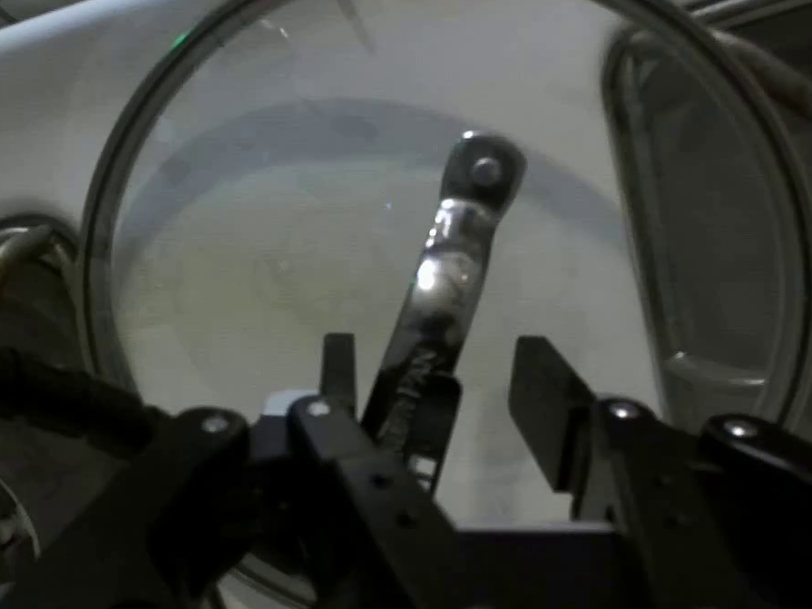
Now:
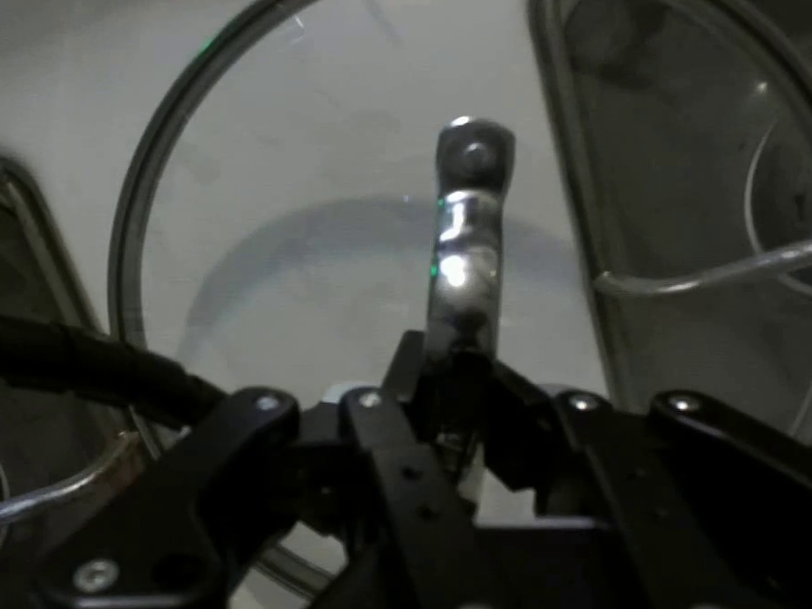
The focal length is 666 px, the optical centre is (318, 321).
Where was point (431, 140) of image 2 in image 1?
hidden
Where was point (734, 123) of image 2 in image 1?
out of view
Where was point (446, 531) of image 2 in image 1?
on the gripper
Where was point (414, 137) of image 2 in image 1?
hidden
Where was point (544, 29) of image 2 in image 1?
[620, 99]
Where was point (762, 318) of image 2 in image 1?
out of view
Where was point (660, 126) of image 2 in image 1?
[740, 201]
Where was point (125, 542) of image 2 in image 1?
on the gripper
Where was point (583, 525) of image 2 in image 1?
on the gripper
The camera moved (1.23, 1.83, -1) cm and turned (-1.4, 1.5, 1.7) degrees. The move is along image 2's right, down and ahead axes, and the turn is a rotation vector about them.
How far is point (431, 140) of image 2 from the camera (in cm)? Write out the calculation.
In image 1: hidden, so can't triangulate
Depth by eye ~ 22.3 cm
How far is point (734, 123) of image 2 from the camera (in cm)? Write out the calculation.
In image 1: out of view, so can't triangulate
Depth by eye ~ 23.0 cm
